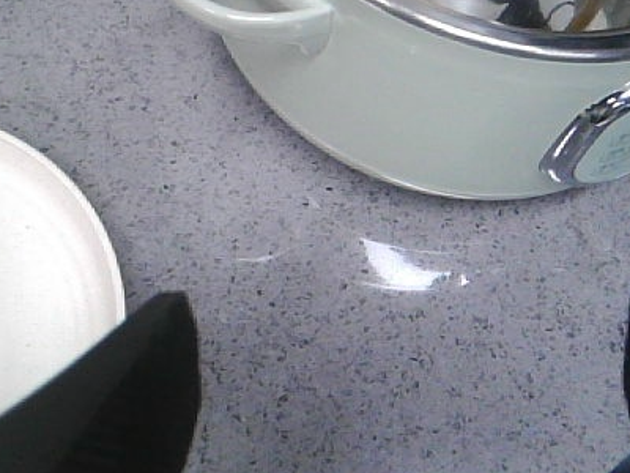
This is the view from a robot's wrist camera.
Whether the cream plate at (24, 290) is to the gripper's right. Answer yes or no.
no

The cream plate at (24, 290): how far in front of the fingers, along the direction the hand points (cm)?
16.1 centimetres

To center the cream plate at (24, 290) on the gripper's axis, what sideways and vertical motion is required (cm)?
left: 14.8 centimetres, down: 9.5 centimetres

